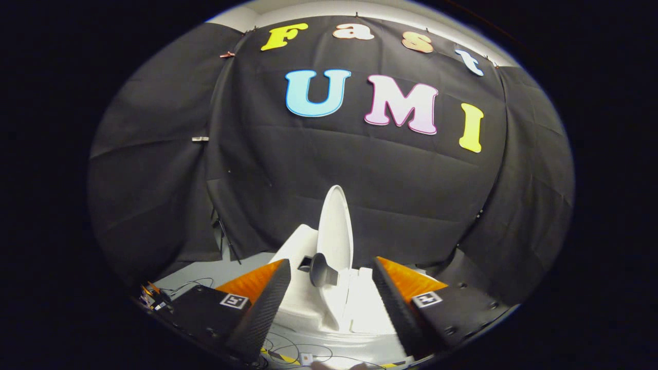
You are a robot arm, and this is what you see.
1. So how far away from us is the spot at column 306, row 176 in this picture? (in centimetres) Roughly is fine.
~93 centimetres
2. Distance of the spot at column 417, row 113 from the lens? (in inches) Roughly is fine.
~26 inches
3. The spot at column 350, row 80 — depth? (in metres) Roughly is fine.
~0.68 metres
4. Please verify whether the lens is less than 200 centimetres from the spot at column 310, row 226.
yes
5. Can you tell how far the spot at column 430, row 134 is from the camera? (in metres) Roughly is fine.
~0.70 metres
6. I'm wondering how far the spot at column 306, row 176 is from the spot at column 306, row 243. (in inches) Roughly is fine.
~19 inches
